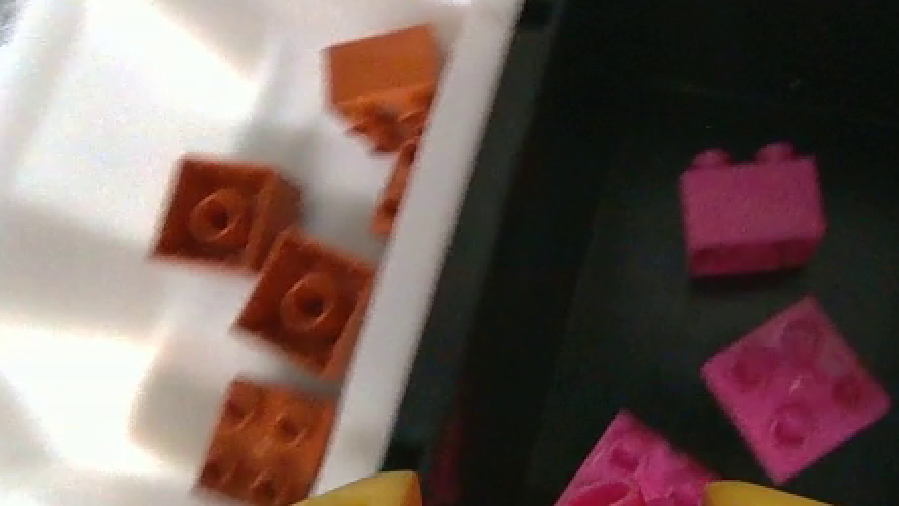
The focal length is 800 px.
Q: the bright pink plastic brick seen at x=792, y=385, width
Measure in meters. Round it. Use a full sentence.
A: Measured across, the bright pink plastic brick seen at x=792, y=385 comes to 0.03 meters.
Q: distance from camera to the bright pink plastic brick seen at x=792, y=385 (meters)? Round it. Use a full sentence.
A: The camera sees the bright pink plastic brick seen at x=792, y=385 at a depth of 0.19 meters.
